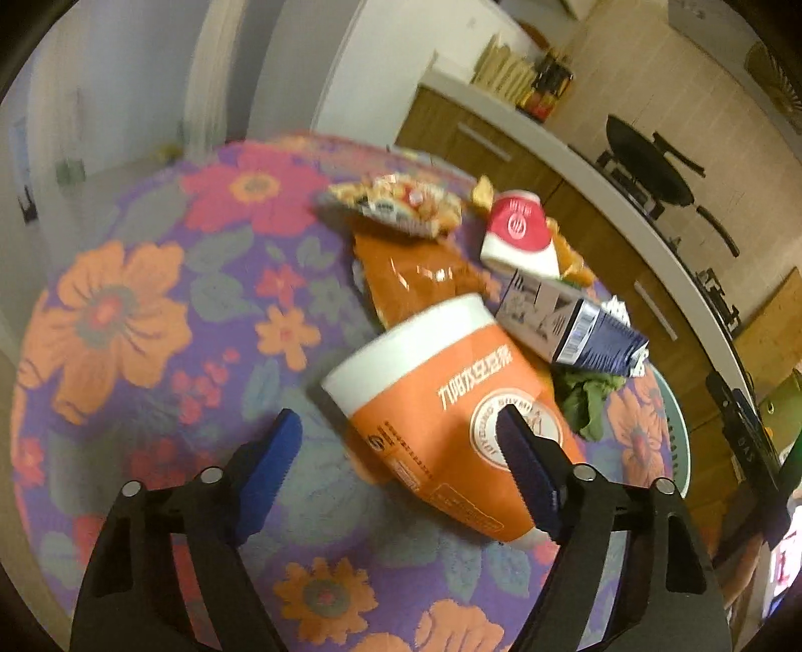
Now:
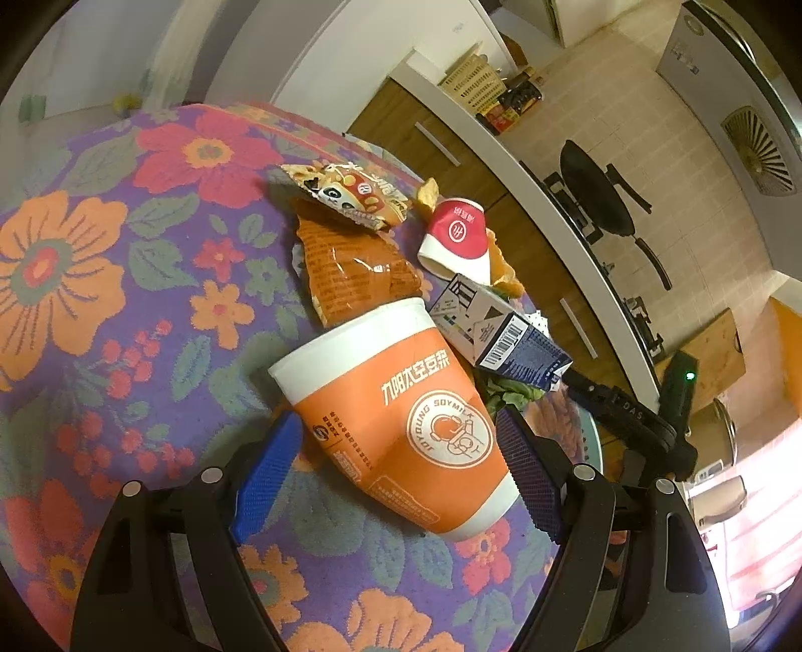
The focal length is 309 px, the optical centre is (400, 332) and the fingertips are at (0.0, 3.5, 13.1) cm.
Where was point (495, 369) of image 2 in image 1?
[573, 362]
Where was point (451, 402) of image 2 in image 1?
[518, 400]
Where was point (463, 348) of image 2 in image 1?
[536, 344]
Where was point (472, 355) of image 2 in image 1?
[547, 351]
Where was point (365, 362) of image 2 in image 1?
[419, 366]
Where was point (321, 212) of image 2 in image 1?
[376, 227]
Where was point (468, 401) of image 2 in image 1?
[537, 397]
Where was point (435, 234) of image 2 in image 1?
[495, 232]
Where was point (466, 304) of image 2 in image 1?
[533, 298]
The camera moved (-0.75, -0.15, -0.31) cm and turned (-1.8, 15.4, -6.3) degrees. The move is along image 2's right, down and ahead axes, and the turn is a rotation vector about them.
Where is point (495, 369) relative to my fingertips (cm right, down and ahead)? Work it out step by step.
In image 1: (573, 362)
Lens distortion: too large to triangulate
Depth ≈ 17.8 cm
Right of the camera ≈ 5.7 cm
Down from the camera ≈ 2.2 cm
From the fingertips = (right, down, depth) - fingertips = (5.7, 2.2, 17.8) - (0.0, 3.5, 13.1) = (5.7, -1.3, 4.7) cm
Would closing now pinch that exact spot? no
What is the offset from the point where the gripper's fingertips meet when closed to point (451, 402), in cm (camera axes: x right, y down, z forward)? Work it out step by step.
In image 1: (518, 400)
Lens distortion: too large to triangulate
Depth ≈ 13.9 cm
Right of the camera = (x - centre x) × depth / focal length = (451 - 400) × 13.9 / 309 = 2.3 cm
Down from the camera = (y - centre y) × depth / focal length = (402 - 332) × 13.9 / 309 = 3.1 cm
From the fingertips = (right, down, depth) - fingertips = (2.3, 3.1, 13.9) - (0.0, 3.5, 13.1) = (2.3, -0.4, 0.8) cm
Would closing now pinch that exact spot? maybe
